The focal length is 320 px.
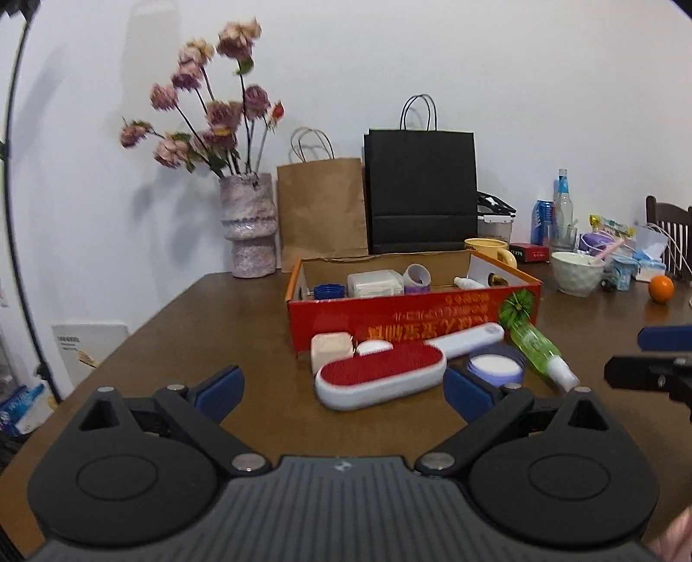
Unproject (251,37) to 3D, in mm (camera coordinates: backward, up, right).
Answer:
(-415, 432, -161)

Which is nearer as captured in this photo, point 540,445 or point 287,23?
point 540,445

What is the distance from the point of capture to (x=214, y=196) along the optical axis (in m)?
0.78

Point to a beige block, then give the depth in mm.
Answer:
(330, 348), 327 mm

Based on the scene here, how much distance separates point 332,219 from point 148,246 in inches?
21.52

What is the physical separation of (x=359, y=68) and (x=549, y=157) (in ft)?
1.96

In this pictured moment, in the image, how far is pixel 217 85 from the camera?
2.235ft

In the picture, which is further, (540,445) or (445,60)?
(445,60)

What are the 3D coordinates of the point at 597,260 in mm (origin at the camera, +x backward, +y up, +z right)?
(-498, 57, 506)

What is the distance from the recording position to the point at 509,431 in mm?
73

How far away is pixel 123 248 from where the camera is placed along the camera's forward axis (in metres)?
0.80

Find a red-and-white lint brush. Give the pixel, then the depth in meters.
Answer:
[384, 376], 0.282 meters

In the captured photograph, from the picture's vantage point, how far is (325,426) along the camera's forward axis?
256mm

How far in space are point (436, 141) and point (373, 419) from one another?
0.62 meters

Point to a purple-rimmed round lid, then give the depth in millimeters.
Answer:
[497,365], 306 millimeters

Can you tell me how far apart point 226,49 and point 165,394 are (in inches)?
22.14

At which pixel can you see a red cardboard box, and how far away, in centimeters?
(411, 317), 36.3 centimeters

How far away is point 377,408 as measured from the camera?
10.92 inches

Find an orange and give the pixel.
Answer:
[661,288]

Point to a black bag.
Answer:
(419, 194)

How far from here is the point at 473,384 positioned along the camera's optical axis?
4.36 inches

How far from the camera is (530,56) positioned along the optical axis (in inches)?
25.93

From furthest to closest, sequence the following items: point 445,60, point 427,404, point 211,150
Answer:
point 445,60 > point 211,150 > point 427,404
